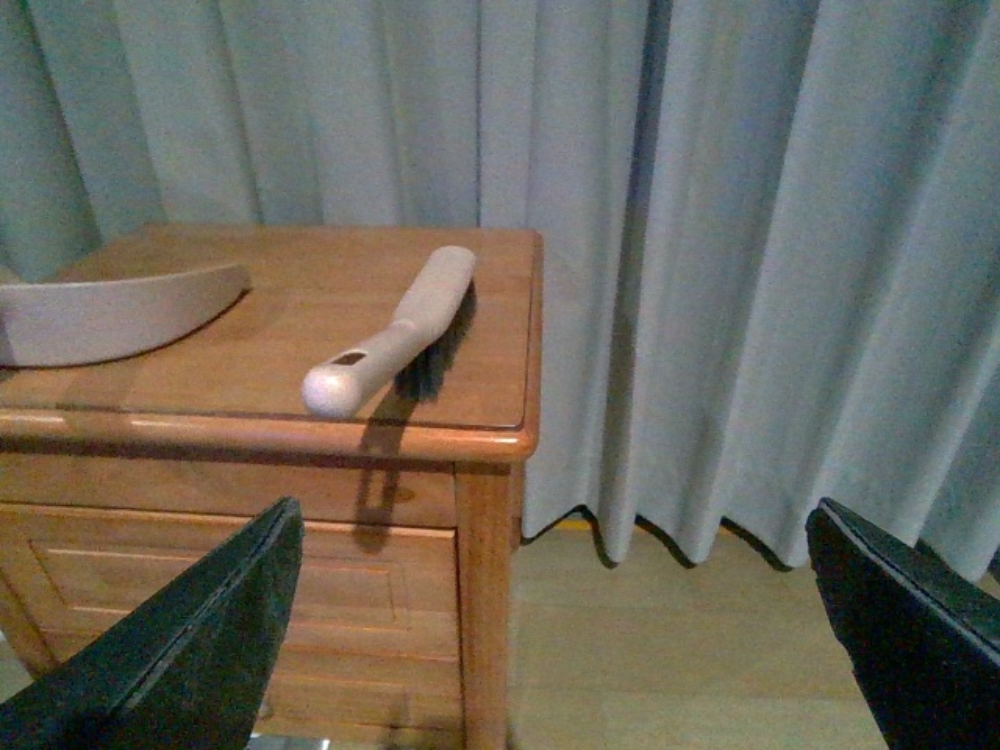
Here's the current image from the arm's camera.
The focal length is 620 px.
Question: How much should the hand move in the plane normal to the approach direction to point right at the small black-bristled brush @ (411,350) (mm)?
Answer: 58 millimeters to the left and 87 millimeters down

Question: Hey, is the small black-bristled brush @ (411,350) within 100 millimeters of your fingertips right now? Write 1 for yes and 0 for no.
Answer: 0

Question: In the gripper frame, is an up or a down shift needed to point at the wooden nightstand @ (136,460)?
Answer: down

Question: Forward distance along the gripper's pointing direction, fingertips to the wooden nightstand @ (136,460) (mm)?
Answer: 276 millimeters

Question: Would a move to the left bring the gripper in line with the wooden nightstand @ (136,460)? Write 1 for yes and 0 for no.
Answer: 1

